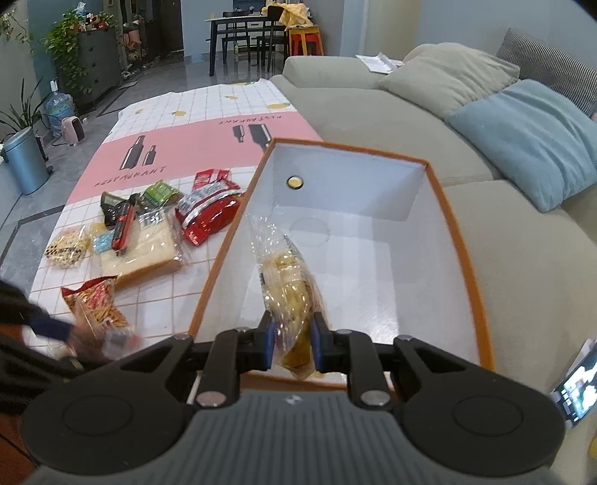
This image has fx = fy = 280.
**Guess how far point (247, 54) is from the lens.**
Roughly 3555 mm.

**In this photo, does point (302, 338) lie less than 70 mm from the point the shot was taken from?**
Nope.

**Depth of point (171, 87) from the viewer?**
Roughly 2463 mm.

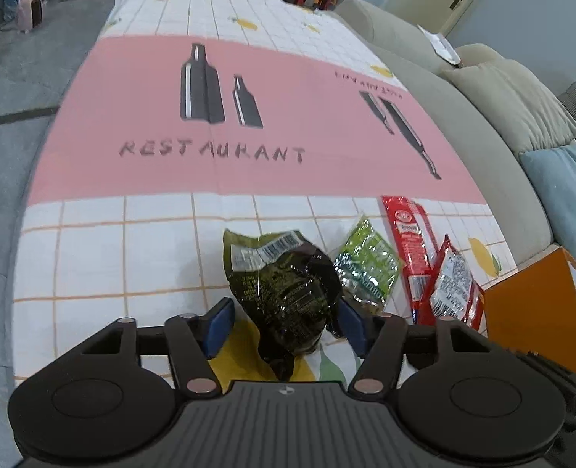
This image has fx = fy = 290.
**Guess how far point (232, 125) is from the lens.**
Roughly 245 mm.

**In this photo, does point (447, 355) lie less than 30 mm from the point the shot was taken from?**
Nope.

**Depth of point (522, 181) from the viewer?**
Roughly 563 mm.

